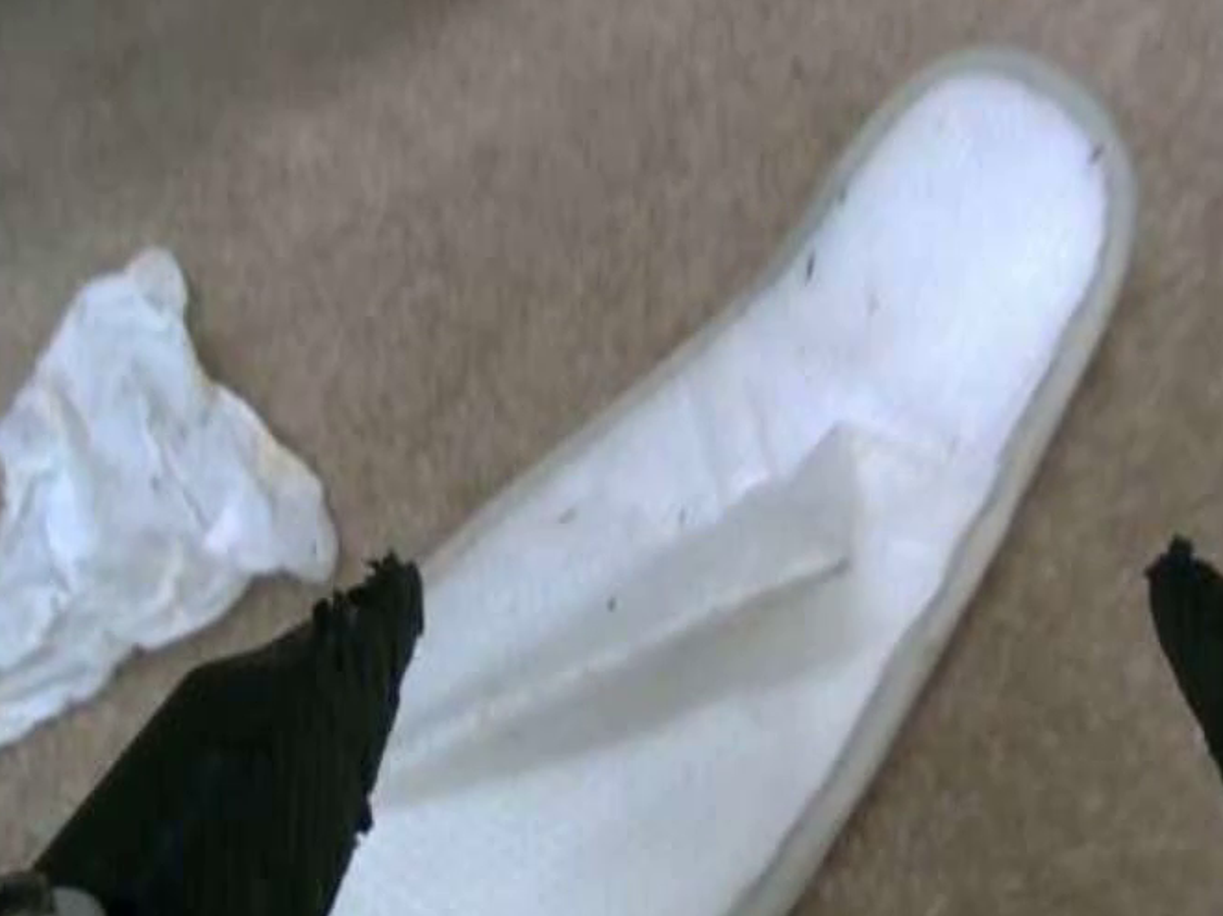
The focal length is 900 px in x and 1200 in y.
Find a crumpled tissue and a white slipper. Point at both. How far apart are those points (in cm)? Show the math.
Crumpled tissue: pixel (124, 489), depth ≈ 24.6 cm
White slipper: pixel (718, 637), depth ≈ 19.2 cm
Gap in the image plane ≈ 16.5 cm
Depth gap = 24.6 - 19.2 = 5.4 cm
Distance = √(gap in the image plane² + depth gap²) = √(16.5² + 5.4²) = 17.4 cm
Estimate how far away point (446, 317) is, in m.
0.271
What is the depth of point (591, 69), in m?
0.308
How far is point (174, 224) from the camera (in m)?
0.296
